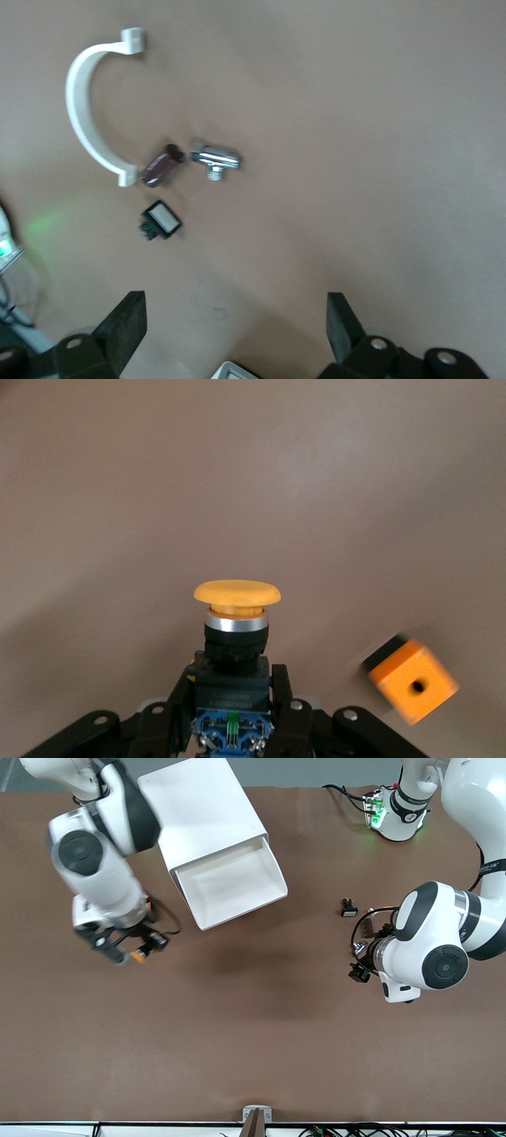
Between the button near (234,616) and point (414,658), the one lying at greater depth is point (414,658).
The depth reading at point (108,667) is 17.4 inches.
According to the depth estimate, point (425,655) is 15.3 inches from the camera.
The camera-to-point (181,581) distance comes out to 16.9 inches.
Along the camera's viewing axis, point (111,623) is 17.1 inches out.
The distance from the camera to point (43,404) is 15.7 inches.
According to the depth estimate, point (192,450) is 16.1 inches from the camera.
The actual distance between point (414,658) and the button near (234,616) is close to 13.7 inches.
